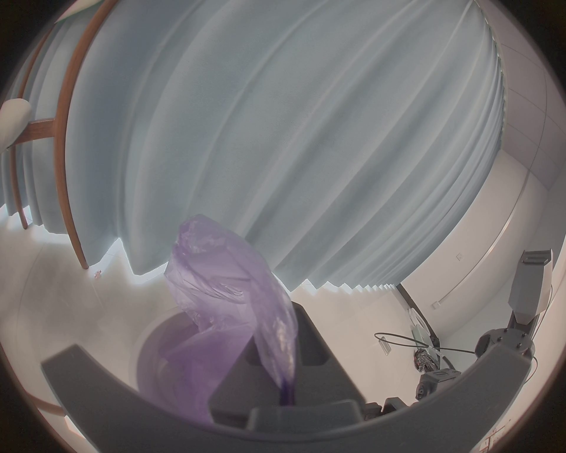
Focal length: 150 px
1. Tell me the distance from the viewpoint to the point at (333, 115). [cm] Return JSON.
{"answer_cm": 28.1}
2. closer to camera: the point at (354, 357) or the point at (360, 143)? Return JSON.
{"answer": "point at (360, 143)"}
3. How far off is the point at (406, 253) from whoever took this picture, in cm? Return JSON.
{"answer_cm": 96.2}
4. So how far away from us is the point at (292, 273) in this picture, in cm? Return JSON.
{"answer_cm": 57.1}
5. What's the depth to the point at (410, 269), in cm? Return JSON.
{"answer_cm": 140.5}
6. Quick one: depth of the point at (411, 278), in cm? Return JSON.
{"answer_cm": 159.4}
